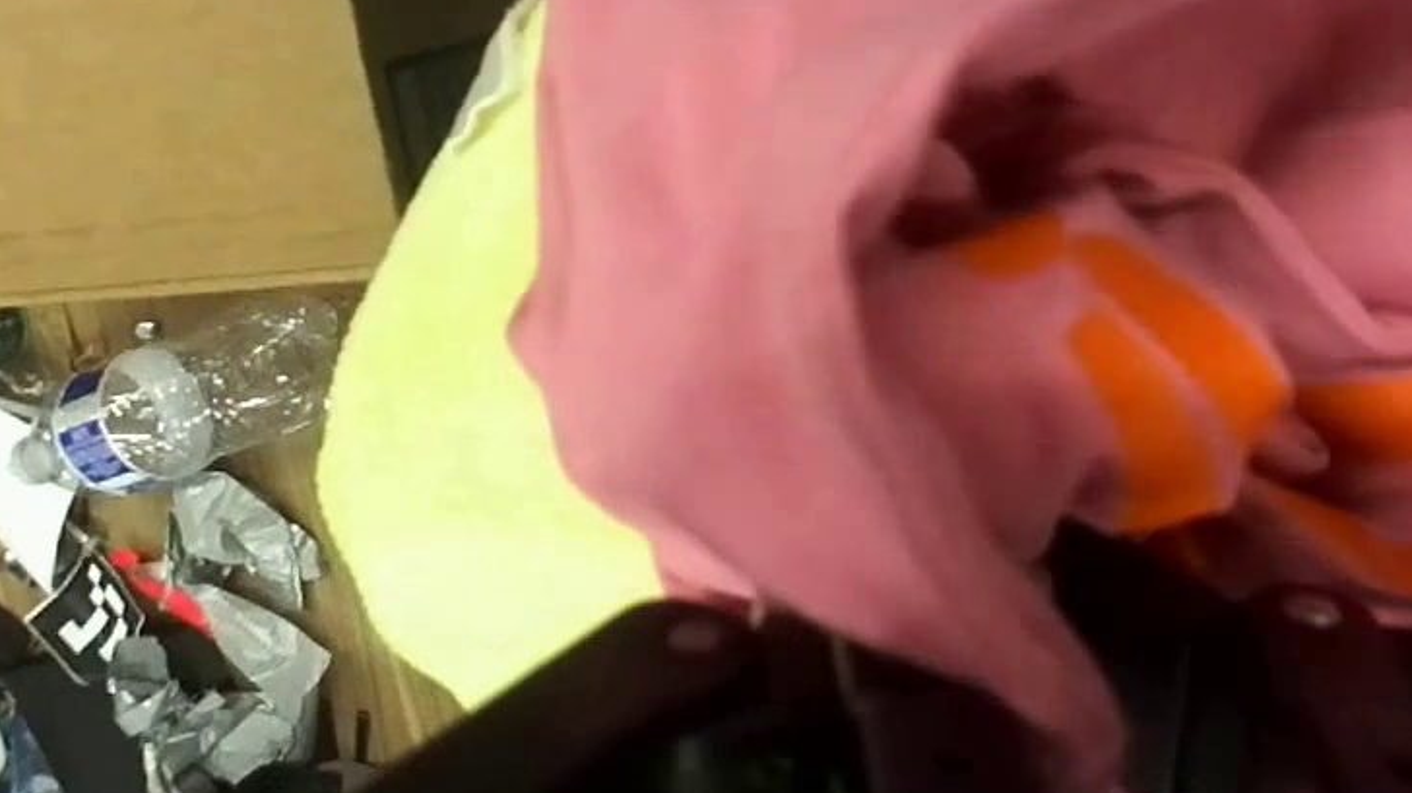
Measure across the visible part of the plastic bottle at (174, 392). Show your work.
Actual span ≈ 6.5 cm
Endpoints: (155, 342), (203, 467)
Span in pixels = √((203 − 155)² + (467 − 342)²) = 134 px
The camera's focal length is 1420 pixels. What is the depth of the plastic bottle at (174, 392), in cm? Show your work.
Distance = focal length × actual span / span in pixels = 1420 × 6.5 / 134 = 68.9 cm
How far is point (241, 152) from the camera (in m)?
0.33
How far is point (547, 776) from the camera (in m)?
0.10
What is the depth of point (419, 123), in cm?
33.0
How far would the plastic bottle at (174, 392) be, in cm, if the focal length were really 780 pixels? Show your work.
Distance = focal length × actual span / span in pixels = 780 × 6.5 / 134 = 37.8 cm
